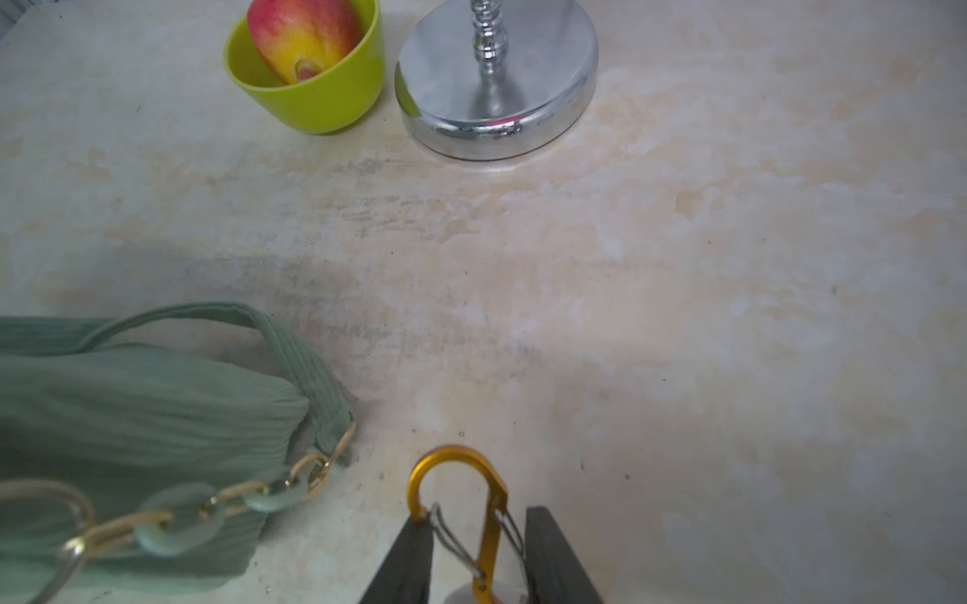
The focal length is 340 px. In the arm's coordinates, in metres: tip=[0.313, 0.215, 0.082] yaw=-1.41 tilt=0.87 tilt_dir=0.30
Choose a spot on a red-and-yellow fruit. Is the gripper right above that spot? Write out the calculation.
Red-and-yellow fruit: pixel (303, 32)
Going straight down, the gripper lands at: (489, 505)
Error right in the picture ≈ -0.114 m
Error up in the picture ≈ 0.240 m
Picture right, in the arm's axes = (cos(yaw), sin(yaw)) = (cos(-1.41), sin(-1.41)) = (0.160, -0.987)
Picture up, in the arm's axes = (-sin(yaw), cos(yaw)) = (0.987, 0.160)
Move = error right × picture right + error up × picture up = -0.114 × (0.160, -0.987) + 0.240 × (0.987, 0.160) = (0.219, 0.151) m
Goal = tip + move = (0.313, 0.215) + (0.219, 0.151) = (0.532, 0.366) m
Length of the move = √(0.219² + 0.151²) = 0.266 m
Lined up (within 0.02 m)? 0.266 ≥ 0.02, so no
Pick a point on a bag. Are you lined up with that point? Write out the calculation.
Bag: pixel (216, 426)
Going straight down, the gripper lands at: (489, 505)
Error right in the picture ≈ -0.105 m
Error up in the picture ≈ 0.023 m
Picture right, in the arm's axes = (cos(yaw), sin(yaw)) = (cos(-1.41), sin(-1.41)) = (0.160, -0.987)
Picture up, in the arm's axes = (-sin(yaw), cos(yaw)) = (0.987, 0.160)
Move = error right × picture right + error up × picture up = -0.105 × (0.160, -0.987) + 0.023 × (0.987, 0.160) = (0.006, 0.107) m
Goal = tip + move = (0.313, 0.215) + (0.006, 0.107) = (0.319, 0.322) m
Length of the move = √(0.006² + 0.107²) = 0.107 m
Lined up (within 0.02 m)? 0.107 ≥ 0.02, so no
